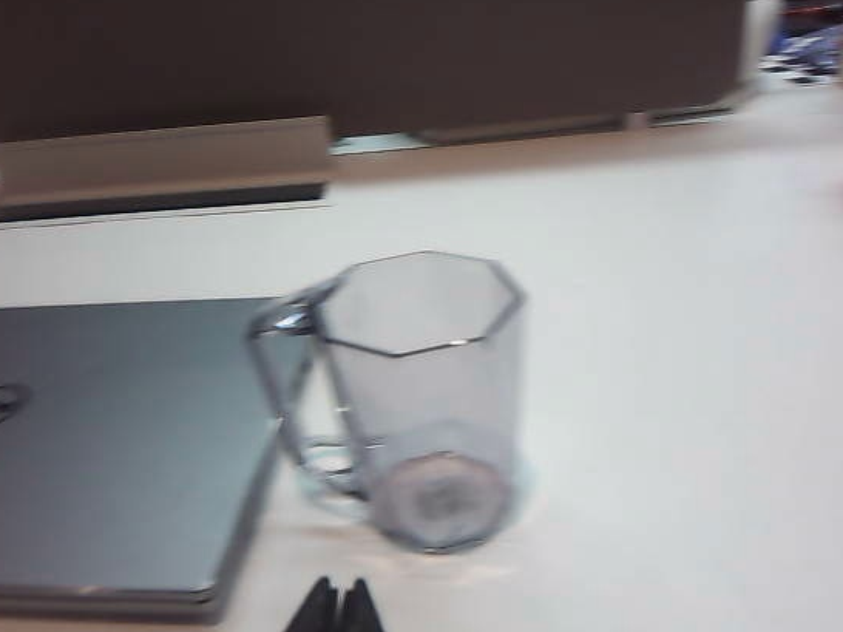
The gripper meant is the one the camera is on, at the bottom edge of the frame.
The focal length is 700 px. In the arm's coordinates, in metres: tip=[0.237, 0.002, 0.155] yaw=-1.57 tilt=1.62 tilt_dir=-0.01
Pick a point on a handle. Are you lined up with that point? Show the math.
Handle: pixel (284, 317)
Spot straight below the gripper: below the picture
Offset right in the picture ≈ -0.046 m
Offset up in the picture ≈ 0.174 m
Picture right, in the arm's axes = (cos(yaw), sin(yaw)) = (cos(-1.57), sin(-1.57)) = (0.001, -1.000)
Picture up, in the arm's axes = (-sin(yaw), cos(yaw)) = (1.000, 0.001)
Move = offset right × picture right + offset up × picture up = -0.046 × (0.001, -1.000) + 0.174 × (1.000, 0.001) = (0.174, 0.046) m
Goal = tip + move = (0.237, 0.002) + (0.174, 0.046) = (0.411, 0.048) m
Length of the move = √(0.174² + 0.046²) = 0.180 m
Lined up (within 0.02 m)? 0.180 ≥ 0.02, so no
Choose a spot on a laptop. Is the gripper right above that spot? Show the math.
Laptop: pixel (93, 444)
Spot straight below the gripper: below the picture
Offset right in the picture ≈ -0.158 m
Offset up in the picture ≈ 0.205 m
Picture right, in the arm's axes = (cos(yaw), sin(yaw)) = (cos(-1.57), sin(-1.57)) = (0.001, -1.000)
Picture up, in the arm's axes = (-sin(yaw), cos(yaw)) = (1.000, 0.001)
Move = offset right × picture right + offset up × picture up = -0.158 × (0.001, -1.000) + 0.205 × (1.000, 0.001) = (0.205, 0.158) m
Goal = tip + move = (0.237, 0.002) + (0.205, 0.158) = (0.442, 0.160) m
Length of the move = √(0.205² + 0.158²) = 0.259 m
Lined up (within 0.02 m)? 0.259 ≥ 0.02, so no
